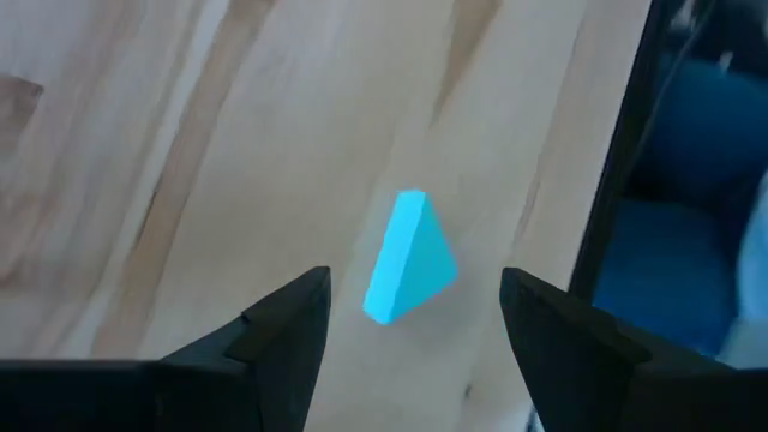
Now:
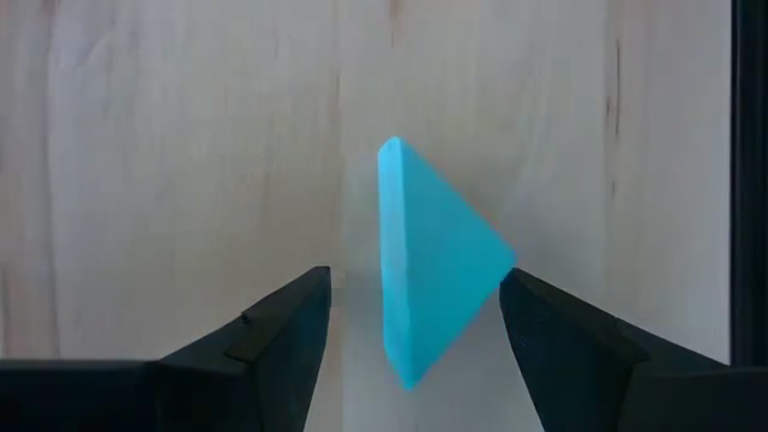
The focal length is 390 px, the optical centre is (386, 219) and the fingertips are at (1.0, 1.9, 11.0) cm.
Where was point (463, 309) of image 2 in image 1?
[429, 295]
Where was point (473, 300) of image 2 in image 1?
[431, 291]
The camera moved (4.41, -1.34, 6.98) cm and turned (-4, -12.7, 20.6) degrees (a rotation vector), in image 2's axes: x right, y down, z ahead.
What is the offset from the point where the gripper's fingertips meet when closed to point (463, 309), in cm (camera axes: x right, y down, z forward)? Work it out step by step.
Match in image 1: (429, 295)
Lens distortion: small
Without the rotation = (429, 295) rotated by (4, 12.7, -20.6) degrees = (538, 234)
Shift in x = 538 − 463 = 75 px
Pixels from centre = 538 − 386 = 152 px
Depth = (focal length × move right − pixels from centre × move ahead) ÷ shift = (390 × 4.41 − 152 × 6.98) ÷ 75 = (1719.9 − 1060.96) ÷ 75 = 658.94 ÷ 75 = 8.8 cm
Right of the camera = (x − centre x) × depth ÷ focal length = (463 − 386) × 8.8 ÷ 390 = 1.7 cm
Down from the camera = (y − centre y) × depth ÷ focal length = (309 − 219) × 8.8 ÷ 390 = 2.0 cm
Offset = (right, down, depth) − fingertips = (1.7, 2.0, 8.8) − (1.0, 1.9, 11.0) = (0.7, 0.1, -2.2) cm
Would the fingertips close on that exact spot? yes
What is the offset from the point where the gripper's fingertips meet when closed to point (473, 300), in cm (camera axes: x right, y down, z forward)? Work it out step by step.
Match in image 1: (431, 291)
Lens distortion: small
Without the rotation = (431, 291) rotated by (4, 12.7, -20.6) degrees = (539, 230)
Shift in y = 230 − 300 = -70 px
Pixels from centre = 230 − 219 = 11 px
Depth = (focal length × move down − pixels from centre × move ahead) ÷ shift = (390 × (-1.34) − 11 × 6.98) ÷ (-70) = (-522.6 − 76.78) ÷ (-70) = -599.38 ÷ (-70) = 8.6 cm
Right of the camera = (x − centre x) × depth ÷ focal length = (473 − 386) × 8.6 ÷ 390 = 1.9 cm
Down from the camera = (y − centre y) × depth ÷ focal length = (300 − 219) × 8.6 ÷ 390 = 1.8 cm
Offset = (right, down, depth) − fingertips = (1.9, 1.8, 8.6) − (1.0, 1.9, 11.0) = (0.9, -0.1, -2.4) cm
Would the fingertips close on that exact spot? yes
